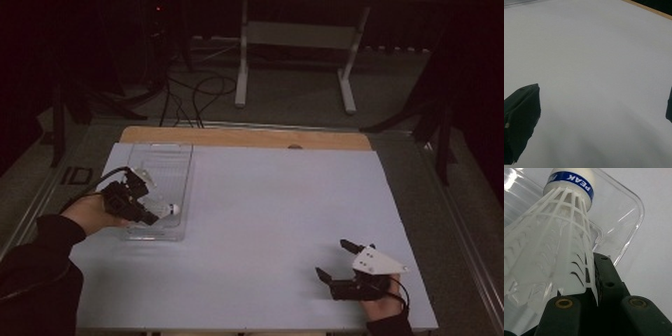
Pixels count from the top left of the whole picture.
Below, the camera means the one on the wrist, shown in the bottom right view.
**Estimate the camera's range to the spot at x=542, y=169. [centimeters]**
19.1 cm

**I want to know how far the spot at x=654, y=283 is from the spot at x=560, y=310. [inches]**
6.1 in

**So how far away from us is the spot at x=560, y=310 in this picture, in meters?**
0.070 m

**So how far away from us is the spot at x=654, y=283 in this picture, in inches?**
8.1 in

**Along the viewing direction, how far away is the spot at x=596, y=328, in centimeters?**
8.2 cm

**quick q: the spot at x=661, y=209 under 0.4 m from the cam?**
Yes

